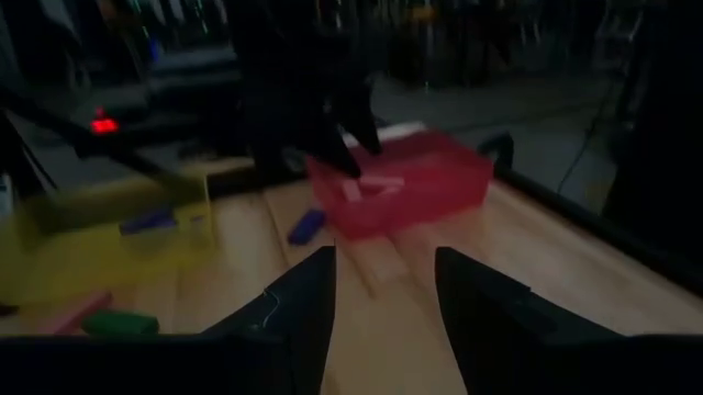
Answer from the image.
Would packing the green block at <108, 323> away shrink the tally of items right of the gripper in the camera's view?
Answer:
No.
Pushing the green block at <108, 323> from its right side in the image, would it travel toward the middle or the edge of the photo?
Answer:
The edge.
